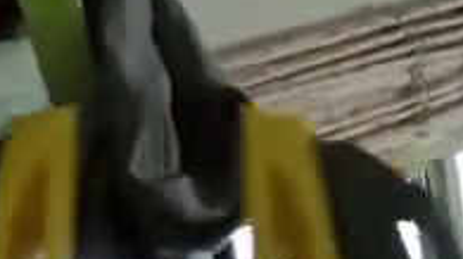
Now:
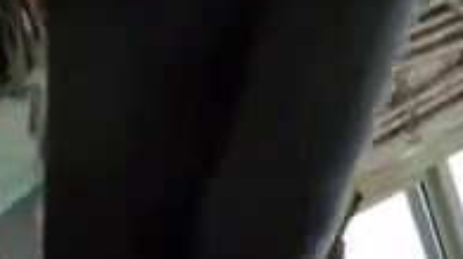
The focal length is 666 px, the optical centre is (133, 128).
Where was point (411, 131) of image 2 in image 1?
[421, 124]
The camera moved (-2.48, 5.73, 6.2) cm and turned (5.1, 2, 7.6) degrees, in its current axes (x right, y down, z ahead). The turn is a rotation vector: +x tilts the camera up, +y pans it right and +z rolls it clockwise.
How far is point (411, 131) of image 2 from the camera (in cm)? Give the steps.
In image 1: (421, 124)
Lens distortion: too large to triangulate
Estimated depth ≈ 268.7 cm
